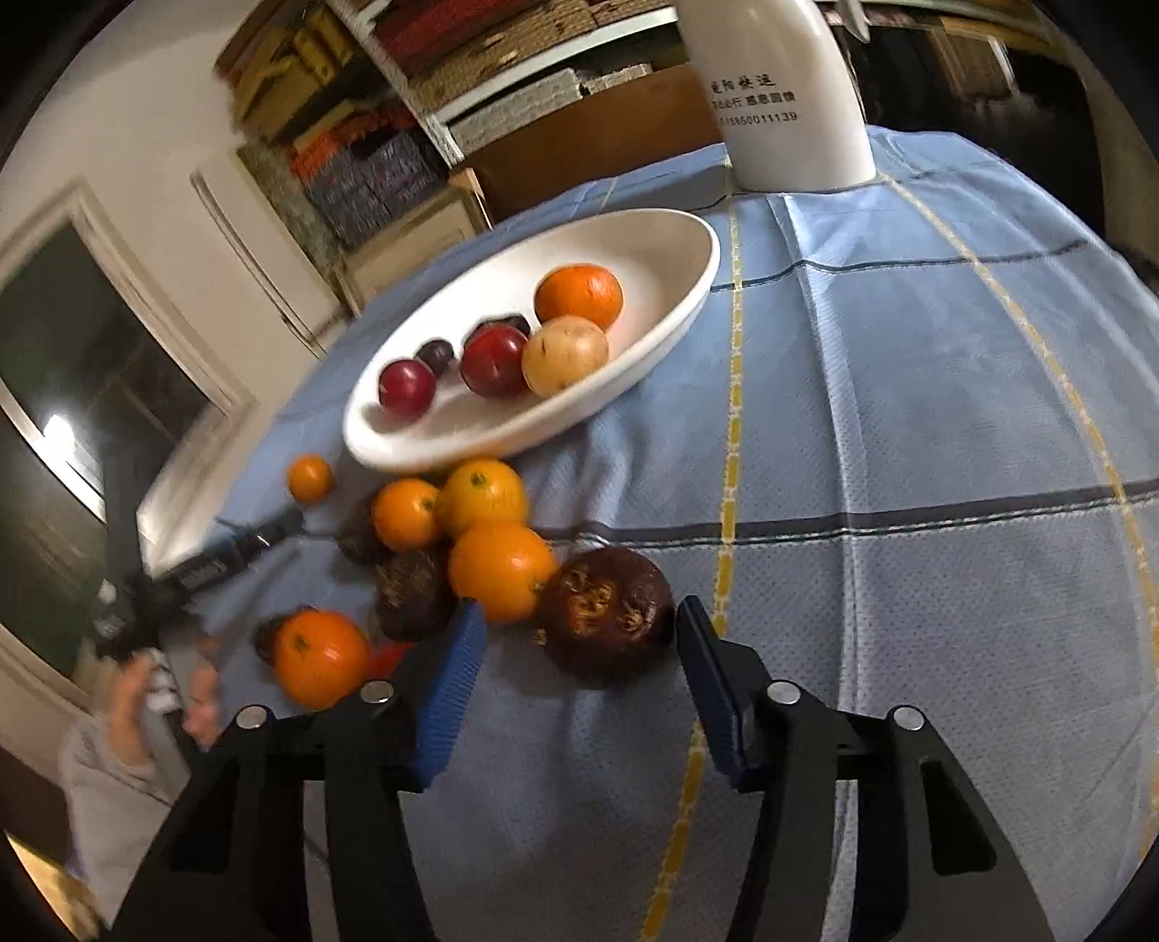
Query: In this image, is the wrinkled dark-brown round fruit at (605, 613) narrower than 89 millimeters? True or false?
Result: true
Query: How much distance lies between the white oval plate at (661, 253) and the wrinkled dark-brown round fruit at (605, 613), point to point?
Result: The distance is about 244 millimeters.
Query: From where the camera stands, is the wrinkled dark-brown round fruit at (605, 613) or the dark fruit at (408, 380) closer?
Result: The wrinkled dark-brown round fruit is closest.
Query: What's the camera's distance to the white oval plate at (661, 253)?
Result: I'd estimate 263 millimeters.
